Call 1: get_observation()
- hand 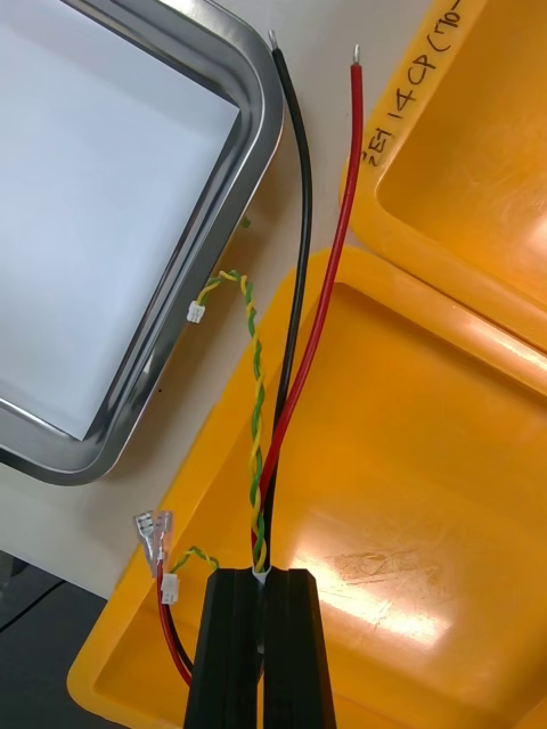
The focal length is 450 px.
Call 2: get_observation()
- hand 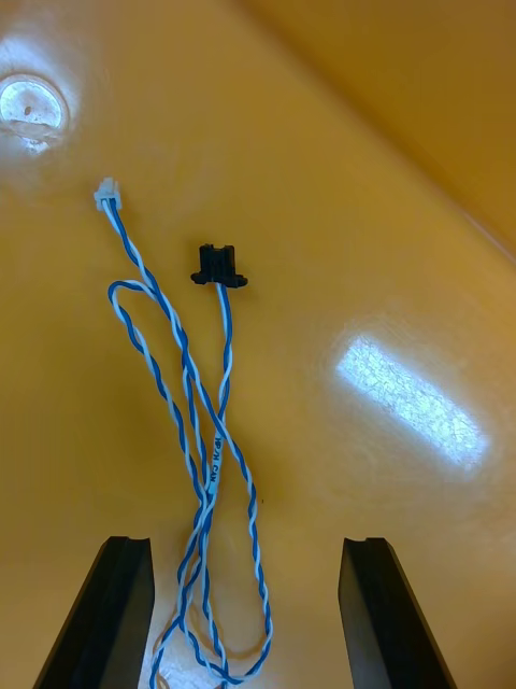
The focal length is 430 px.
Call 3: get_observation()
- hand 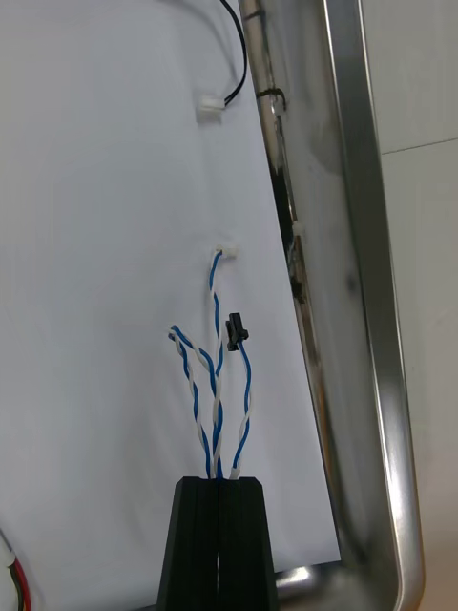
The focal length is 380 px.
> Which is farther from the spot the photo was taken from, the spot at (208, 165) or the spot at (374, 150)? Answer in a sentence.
The spot at (208, 165) is the farther one.
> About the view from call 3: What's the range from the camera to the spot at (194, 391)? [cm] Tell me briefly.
14.6 centimetres, roughly.
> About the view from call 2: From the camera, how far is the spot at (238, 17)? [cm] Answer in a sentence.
It's roughly 10.7 centimetres from the lens.
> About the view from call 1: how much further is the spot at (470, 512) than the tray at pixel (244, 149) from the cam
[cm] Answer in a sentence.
The gap is 7.8 centimetres.
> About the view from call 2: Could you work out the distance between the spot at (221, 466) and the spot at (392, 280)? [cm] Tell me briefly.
About 7.4 centimetres.
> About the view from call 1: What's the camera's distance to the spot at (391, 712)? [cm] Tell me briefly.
Roughly 34.4 centimetres from the viewpoint.
